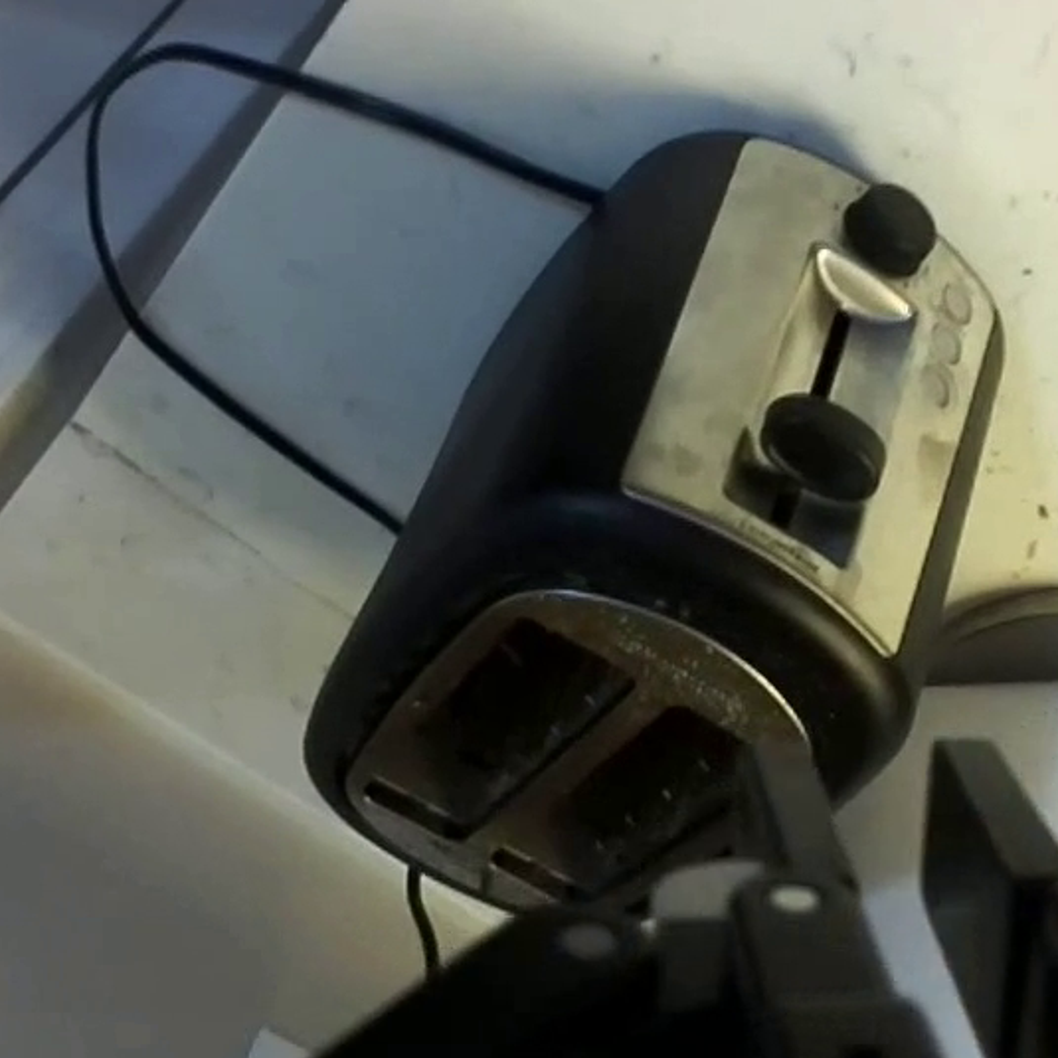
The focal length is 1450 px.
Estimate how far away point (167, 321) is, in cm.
62.3
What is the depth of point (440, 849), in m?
0.54
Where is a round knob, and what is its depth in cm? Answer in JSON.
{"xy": [823, 447], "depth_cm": 39.1}
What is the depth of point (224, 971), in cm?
68.3
